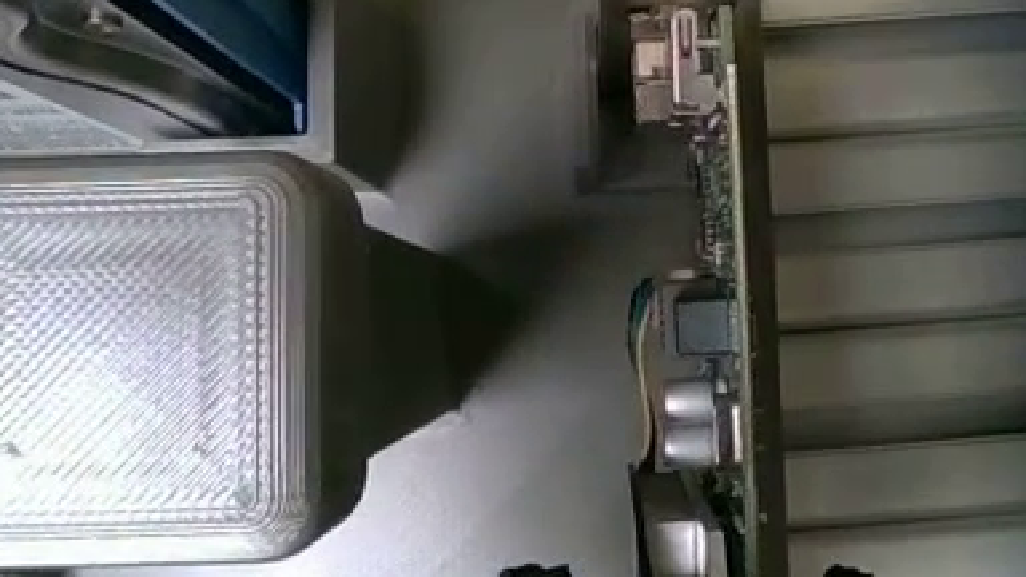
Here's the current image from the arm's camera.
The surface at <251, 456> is 5.6 inches above the tabletop.
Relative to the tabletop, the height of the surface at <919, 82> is 0.0 inches.
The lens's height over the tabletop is 8.4 inches.
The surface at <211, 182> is 5.6 inches above the tabletop.
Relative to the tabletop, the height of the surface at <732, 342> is 3.1 inches.
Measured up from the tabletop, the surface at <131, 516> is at 5.6 inches.
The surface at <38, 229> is 5.6 inches above the tabletop.
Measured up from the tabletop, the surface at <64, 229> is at 5.6 inches.
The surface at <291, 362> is 5.6 inches above the tabletop.
